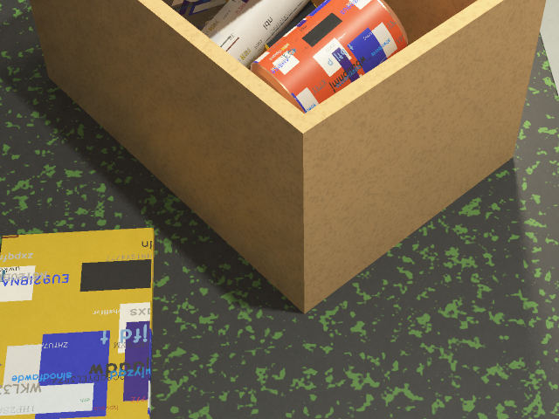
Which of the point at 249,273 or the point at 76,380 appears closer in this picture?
the point at 76,380

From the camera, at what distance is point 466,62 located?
0.860 metres

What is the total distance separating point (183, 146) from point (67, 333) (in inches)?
7.16

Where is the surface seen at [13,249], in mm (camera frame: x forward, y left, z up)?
(968, 230, -34)

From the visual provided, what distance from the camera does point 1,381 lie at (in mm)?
885

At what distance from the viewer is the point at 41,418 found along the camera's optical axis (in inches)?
34.00

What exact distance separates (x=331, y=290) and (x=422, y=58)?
228 millimetres

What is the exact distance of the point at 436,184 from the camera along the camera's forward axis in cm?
95.6

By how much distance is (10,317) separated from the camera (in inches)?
36.35

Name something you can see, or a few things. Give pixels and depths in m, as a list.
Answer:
- can [330, 51]: 0.857 m

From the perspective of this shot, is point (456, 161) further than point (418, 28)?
No

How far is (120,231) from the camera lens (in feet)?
3.207

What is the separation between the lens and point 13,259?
0.961 m

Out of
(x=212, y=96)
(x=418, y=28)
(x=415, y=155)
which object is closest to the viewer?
(x=212, y=96)

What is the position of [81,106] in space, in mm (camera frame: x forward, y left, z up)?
(1084, 192, 100)

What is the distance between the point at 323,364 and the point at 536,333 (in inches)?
6.96

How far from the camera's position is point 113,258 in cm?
95.9

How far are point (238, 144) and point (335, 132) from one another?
0.307 ft
